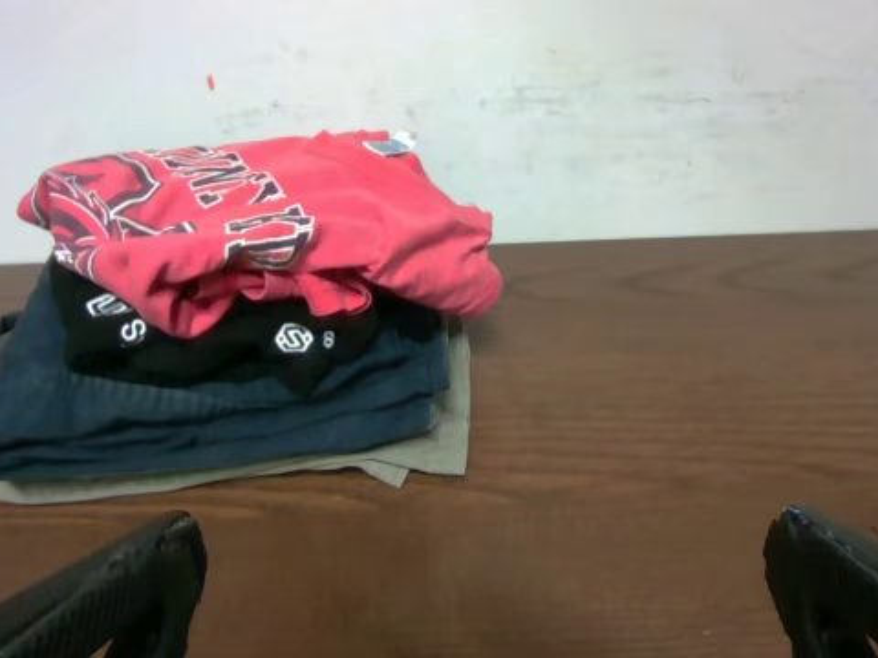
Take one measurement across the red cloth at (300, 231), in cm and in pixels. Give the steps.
Actual span: about 24.6 cm
Endpoints: (56, 249), (490, 218)
Span in the image = sqrt((490 - 56)^2 + (249 - 218)^2) = 435 px
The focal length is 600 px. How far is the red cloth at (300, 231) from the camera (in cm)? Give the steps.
Depth = focal length * actual span / span in the image = 600 * 24.6 / 435 = 33.9 cm
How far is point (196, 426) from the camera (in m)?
0.308
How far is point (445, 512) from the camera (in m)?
0.313
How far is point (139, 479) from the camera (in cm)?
32.5
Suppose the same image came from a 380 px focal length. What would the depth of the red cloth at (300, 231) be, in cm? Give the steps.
Depth = focal length * actual span / span in the image = 380 * 24.6 / 435 = 21.5 cm
